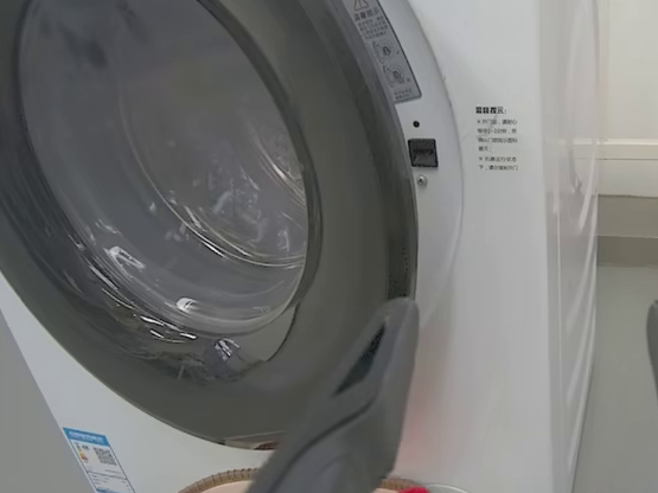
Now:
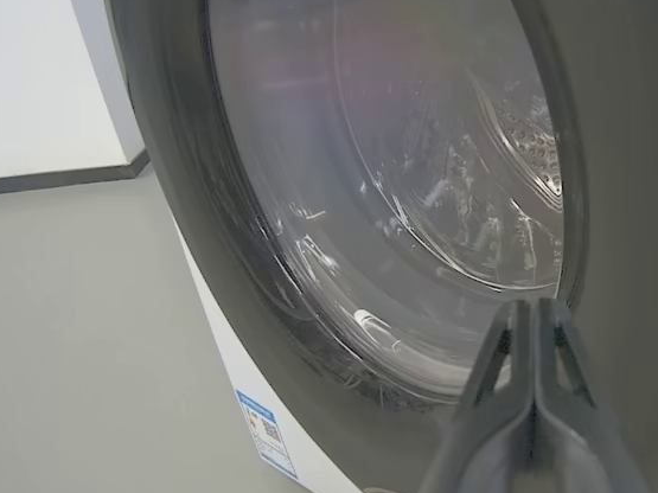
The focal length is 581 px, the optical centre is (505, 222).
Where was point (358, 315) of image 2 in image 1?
[180, 303]
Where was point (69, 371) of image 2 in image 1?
out of view
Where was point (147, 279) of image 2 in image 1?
out of view
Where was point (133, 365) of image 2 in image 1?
out of view
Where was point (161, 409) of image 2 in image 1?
out of view
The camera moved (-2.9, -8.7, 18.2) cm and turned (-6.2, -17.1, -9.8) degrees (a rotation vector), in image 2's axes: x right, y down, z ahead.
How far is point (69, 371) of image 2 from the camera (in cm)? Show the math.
Same point in image 1: out of view, so can't triangulate
Depth ≈ 84.4 cm
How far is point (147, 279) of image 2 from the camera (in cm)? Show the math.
Same point in image 1: out of view, so can't triangulate
Depth ≈ 104.2 cm
